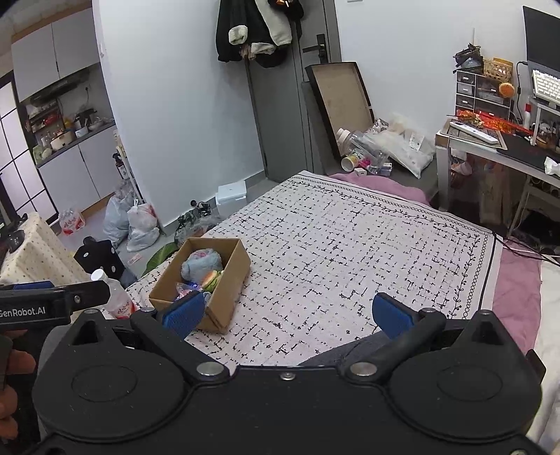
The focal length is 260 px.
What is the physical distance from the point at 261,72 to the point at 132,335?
1.771m

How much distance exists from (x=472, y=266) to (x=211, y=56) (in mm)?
1724

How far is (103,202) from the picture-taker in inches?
84.40

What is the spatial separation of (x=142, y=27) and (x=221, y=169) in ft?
3.711

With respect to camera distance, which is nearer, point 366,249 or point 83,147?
point 366,249

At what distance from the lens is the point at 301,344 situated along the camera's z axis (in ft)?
1.434

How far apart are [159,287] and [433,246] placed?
2.108 feet

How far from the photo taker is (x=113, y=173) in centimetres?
213.0

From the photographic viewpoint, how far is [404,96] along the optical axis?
3.225ft

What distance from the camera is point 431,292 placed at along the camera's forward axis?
473mm

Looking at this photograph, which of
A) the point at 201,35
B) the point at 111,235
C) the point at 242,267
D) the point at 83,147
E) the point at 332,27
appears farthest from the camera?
the point at 83,147

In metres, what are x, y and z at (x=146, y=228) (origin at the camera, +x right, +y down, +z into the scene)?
(-0.894, -0.011, 1.482)

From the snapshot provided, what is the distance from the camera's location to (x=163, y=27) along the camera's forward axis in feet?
3.430

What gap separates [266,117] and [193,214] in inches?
32.65

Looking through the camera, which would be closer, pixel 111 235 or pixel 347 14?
pixel 347 14

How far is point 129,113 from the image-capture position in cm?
120.3

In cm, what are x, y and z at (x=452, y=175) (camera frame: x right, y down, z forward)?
(57.9, -19.2, 77.3)

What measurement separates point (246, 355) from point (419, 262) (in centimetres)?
41.9

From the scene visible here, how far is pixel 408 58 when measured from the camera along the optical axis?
33.83 inches

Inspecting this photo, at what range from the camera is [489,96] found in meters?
0.609

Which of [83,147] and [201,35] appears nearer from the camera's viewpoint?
[201,35]

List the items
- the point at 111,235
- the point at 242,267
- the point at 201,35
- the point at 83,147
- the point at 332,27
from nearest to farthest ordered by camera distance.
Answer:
the point at 242,267
the point at 332,27
the point at 201,35
the point at 111,235
the point at 83,147

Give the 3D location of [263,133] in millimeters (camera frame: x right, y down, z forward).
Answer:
(-183, -712, 1824)
